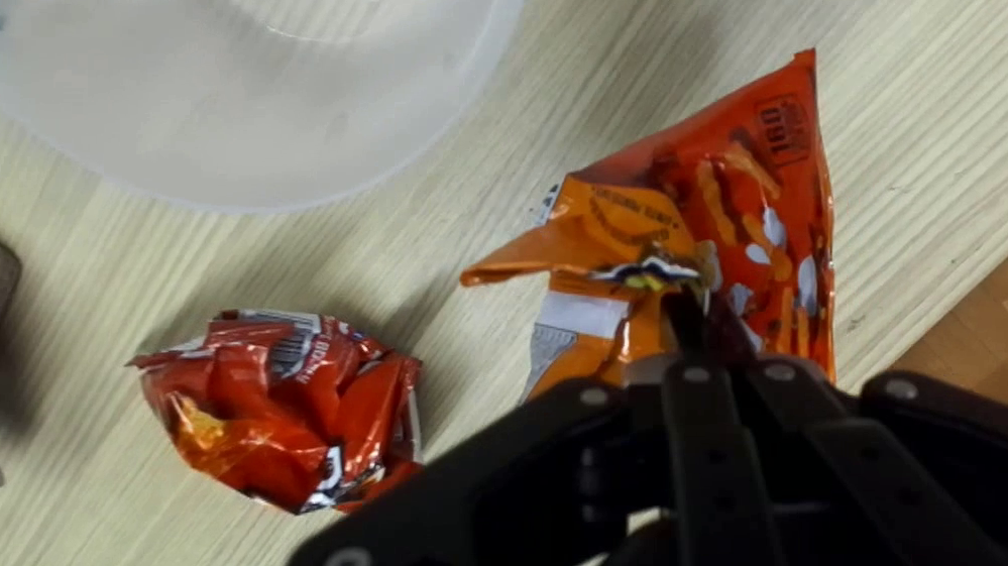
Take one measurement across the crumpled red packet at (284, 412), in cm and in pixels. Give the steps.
Real size ≈ 10.9 cm
Endpoints: (154, 411), (417, 414)
Size in pixels = √((417 - 154)² + (414 - 411)²) = 263 px
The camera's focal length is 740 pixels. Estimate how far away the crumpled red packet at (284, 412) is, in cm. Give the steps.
Distance = focal length · real size / size in pixels = 740 · 10.9 / 263 = 30.7 cm
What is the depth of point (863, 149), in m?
0.309
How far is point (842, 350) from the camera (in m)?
0.342
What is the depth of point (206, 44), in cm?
30.2
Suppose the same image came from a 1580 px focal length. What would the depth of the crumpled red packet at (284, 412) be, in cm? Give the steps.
Distance = focal length · real size / size in pixels = 1580 · 10.9 / 263 = 65.5 cm
